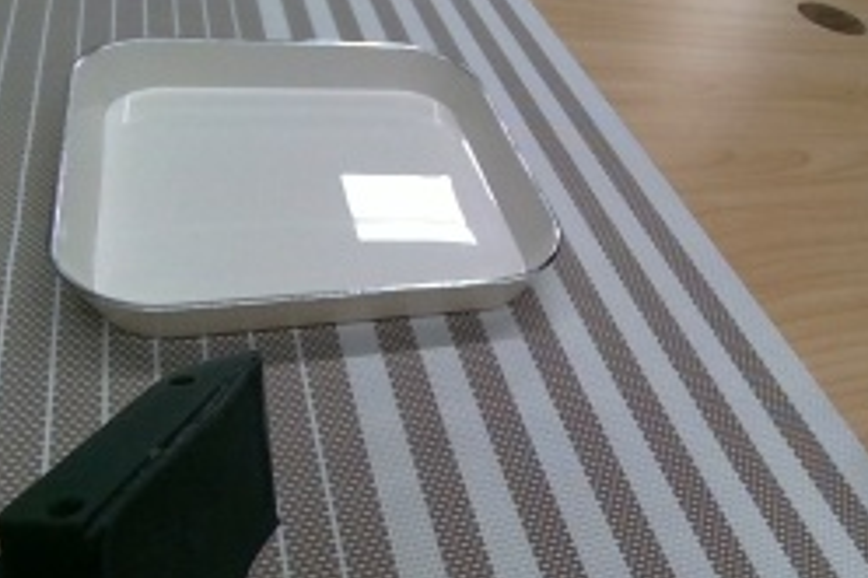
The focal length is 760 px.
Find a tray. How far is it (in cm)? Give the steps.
Position in the image: (295, 187)
Edges: (61, 187), (533, 187)
Apparent size = 533 - 61 = 472 px
Actual size ~ 15.4 cm
Depth = focal length * actual size / apparent size = 760 * 15.4 / 472 = 24.8 cm
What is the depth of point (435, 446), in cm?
20.7
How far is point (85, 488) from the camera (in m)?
0.064
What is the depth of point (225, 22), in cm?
34.5
